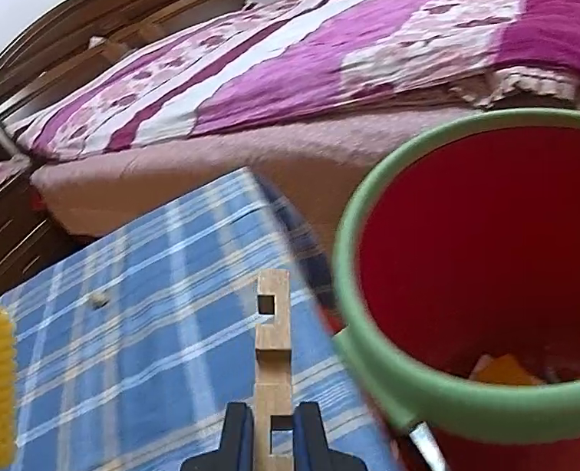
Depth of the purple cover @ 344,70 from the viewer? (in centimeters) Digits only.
80.6
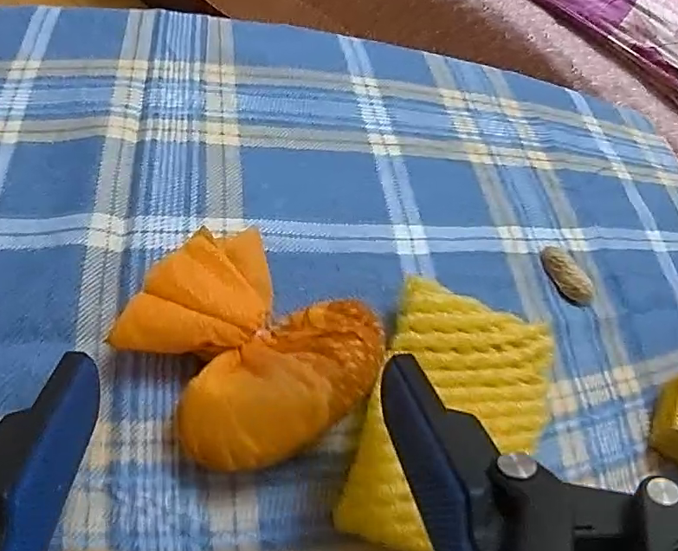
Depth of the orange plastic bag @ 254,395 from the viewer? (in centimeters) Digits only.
11.9
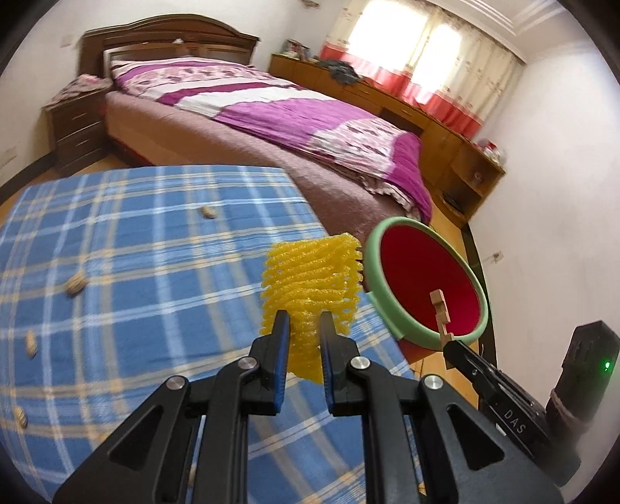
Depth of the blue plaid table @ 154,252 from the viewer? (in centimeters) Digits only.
23.2
